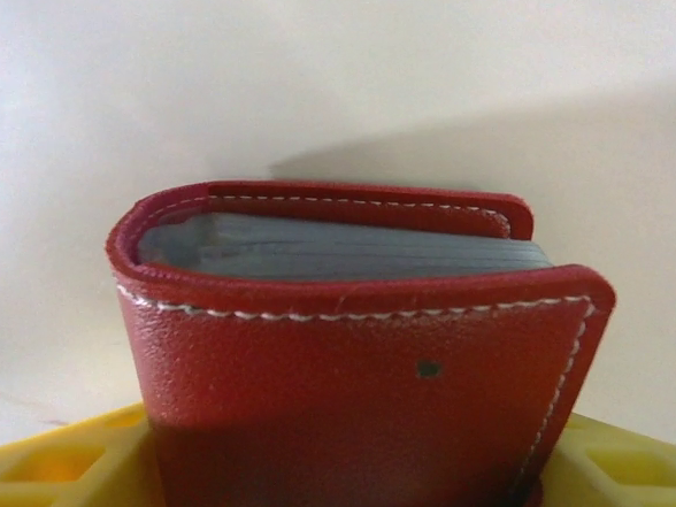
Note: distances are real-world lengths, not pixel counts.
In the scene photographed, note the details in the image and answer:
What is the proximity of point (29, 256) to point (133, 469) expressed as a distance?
0.189 feet

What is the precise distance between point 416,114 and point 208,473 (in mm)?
66

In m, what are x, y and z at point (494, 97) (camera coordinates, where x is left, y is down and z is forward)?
(-0.027, -0.026, 0.077)

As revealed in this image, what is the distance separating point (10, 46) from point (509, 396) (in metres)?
0.101

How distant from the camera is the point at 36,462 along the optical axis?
69mm

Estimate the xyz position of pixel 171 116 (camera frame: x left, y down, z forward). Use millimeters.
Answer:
(31, -25, 83)

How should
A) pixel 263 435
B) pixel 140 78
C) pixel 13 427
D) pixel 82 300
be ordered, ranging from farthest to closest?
pixel 13 427 > pixel 82 300 > pixel 140 78 > pixel 263 435

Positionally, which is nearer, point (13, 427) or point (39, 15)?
point (39, 15)

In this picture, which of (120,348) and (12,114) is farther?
(120,348)

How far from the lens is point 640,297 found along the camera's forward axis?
89 mm

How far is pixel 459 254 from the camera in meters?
0.068

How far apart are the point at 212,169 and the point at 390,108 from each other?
0.116 feet

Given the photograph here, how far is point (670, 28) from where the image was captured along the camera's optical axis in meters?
0.070

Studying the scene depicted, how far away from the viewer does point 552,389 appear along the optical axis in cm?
6.1

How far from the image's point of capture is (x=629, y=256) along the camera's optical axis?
86 mm

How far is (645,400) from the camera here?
98 mm

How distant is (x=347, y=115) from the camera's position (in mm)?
80

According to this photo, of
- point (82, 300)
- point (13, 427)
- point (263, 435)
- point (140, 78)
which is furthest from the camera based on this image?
point (13, 427)

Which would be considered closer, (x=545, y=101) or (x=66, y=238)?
(x=545, y=101)

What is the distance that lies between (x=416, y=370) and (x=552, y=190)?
0.153 ft

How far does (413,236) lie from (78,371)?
3.65 inches

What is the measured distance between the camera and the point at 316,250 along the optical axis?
0.223 ft

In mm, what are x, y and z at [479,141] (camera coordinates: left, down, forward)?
(-25, -20, 80)
